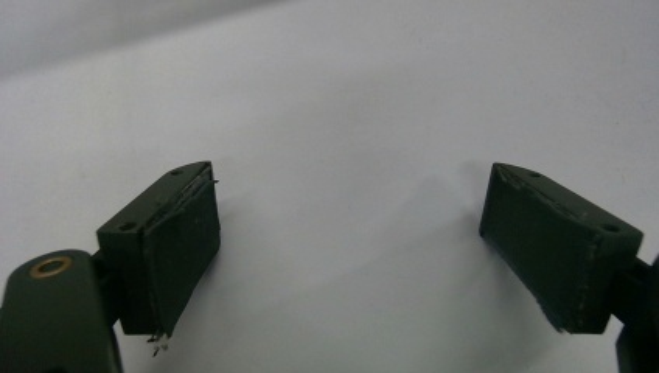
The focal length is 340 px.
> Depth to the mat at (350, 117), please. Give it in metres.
0.127
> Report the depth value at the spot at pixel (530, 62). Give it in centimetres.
14.0
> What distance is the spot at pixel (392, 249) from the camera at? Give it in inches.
4.2
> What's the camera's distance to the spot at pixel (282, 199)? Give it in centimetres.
11.3
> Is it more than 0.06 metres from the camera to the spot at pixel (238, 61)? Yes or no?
Yes.
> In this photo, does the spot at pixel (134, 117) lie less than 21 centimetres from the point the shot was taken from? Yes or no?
Yes.
